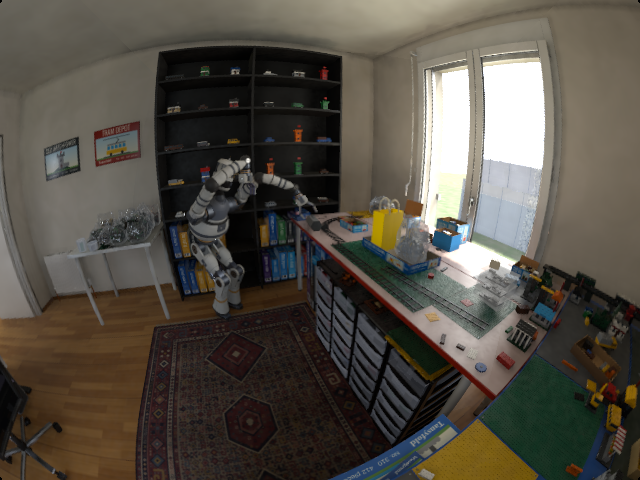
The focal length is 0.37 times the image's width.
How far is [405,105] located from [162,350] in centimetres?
304.6

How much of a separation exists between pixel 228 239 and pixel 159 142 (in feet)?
3.911

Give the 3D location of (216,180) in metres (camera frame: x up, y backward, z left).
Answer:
(0.341, -1.259, 0.593)

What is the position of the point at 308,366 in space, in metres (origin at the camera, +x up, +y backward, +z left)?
(-0.835, -1.432, 0.076)

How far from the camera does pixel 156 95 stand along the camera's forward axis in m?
1.375

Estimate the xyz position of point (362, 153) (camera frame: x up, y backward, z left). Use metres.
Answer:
(1.009, -2.647, -0.496)

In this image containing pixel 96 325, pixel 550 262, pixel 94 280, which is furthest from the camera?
pixel 94 280

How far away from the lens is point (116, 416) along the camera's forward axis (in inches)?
30.98

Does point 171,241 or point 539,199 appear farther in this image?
point 171,241

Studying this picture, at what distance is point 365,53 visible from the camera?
212.4cm

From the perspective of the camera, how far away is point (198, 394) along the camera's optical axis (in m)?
1.123

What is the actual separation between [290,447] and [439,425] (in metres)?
0.837

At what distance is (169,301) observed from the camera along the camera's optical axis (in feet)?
6.594

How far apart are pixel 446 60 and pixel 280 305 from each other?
2.582 m

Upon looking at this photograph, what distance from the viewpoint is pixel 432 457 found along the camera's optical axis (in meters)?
0.329

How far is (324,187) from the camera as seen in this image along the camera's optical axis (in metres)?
2.588

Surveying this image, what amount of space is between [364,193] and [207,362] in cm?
241.4

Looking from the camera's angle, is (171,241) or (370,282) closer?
(370,282)

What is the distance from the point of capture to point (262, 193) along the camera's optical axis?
7.696 ft

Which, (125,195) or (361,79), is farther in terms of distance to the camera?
(361,79)

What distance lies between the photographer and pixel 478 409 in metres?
0.915

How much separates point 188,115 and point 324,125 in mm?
1373

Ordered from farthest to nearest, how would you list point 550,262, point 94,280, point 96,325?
point 94,280 > point 96,325 > point 550,262
